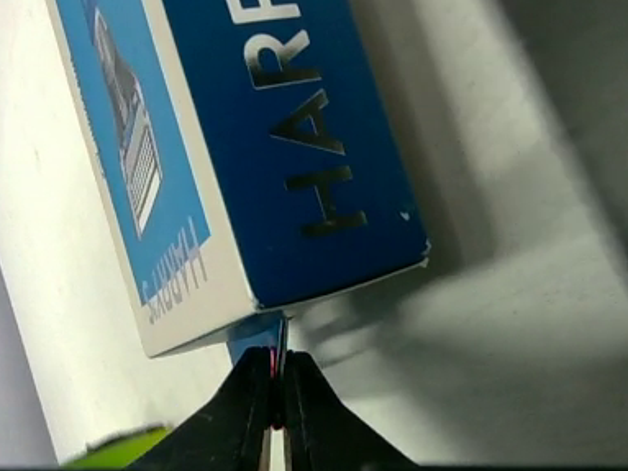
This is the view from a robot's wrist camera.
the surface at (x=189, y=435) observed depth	90 mm
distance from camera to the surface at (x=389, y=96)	135 mm
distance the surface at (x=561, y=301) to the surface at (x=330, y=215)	42 mm
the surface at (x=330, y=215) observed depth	105 mm
